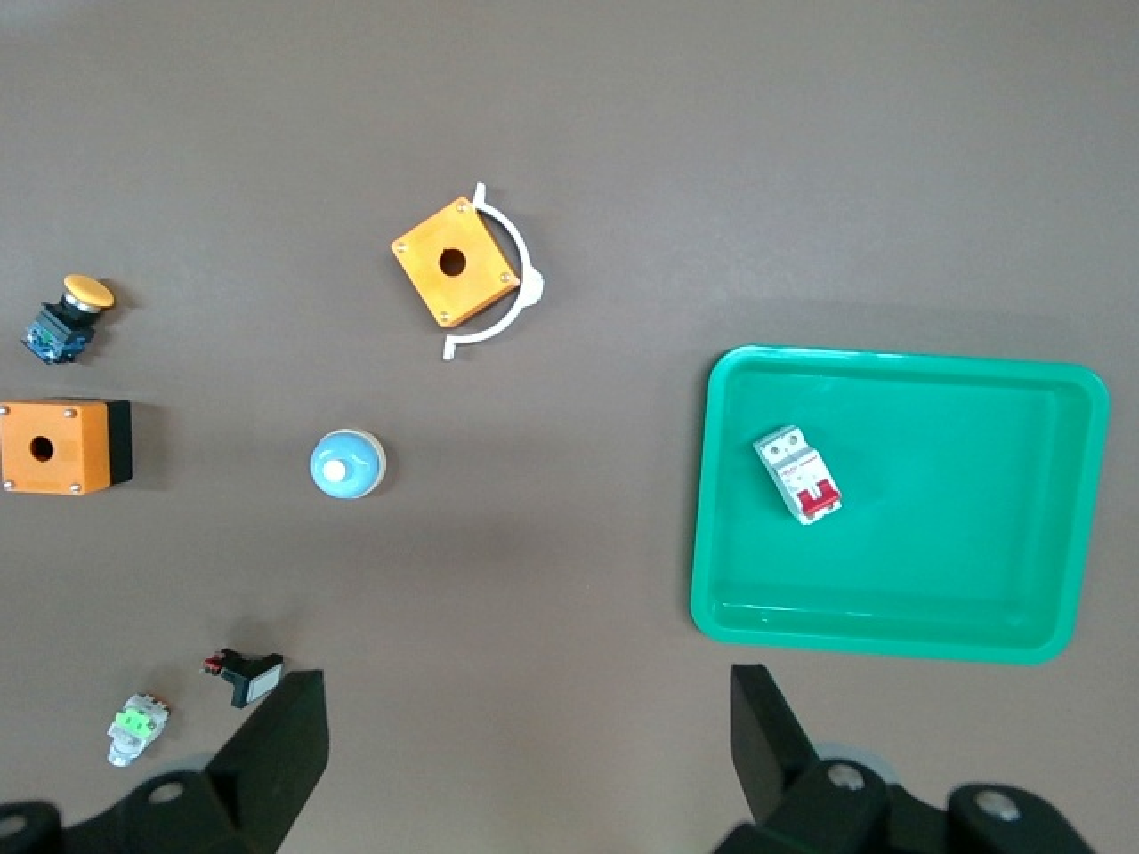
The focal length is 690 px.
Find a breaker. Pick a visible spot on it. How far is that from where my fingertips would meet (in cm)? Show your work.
Where the fingertips would meet: pixel (528, 680), depth ≈ 16.4 cm
Breaker: pixel (798, 475), depth ≈ 55.3 cm
Ahead = object depth - fingertip depth = 55.3 - 16.4 = 38.9 cm
Right of the fingertips ≈ 19.1 cm
Down from the fingertips ≈ -2.3 cm
Straight-line distance = sqrt(ahead^2 + right^2 + down^2) = sqrt(38.9^2 + 19.1^2 + (-2.3)^2) = 43.4 cm
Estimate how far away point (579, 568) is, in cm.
63.7
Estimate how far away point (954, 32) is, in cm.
55.3
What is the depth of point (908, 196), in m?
0.57
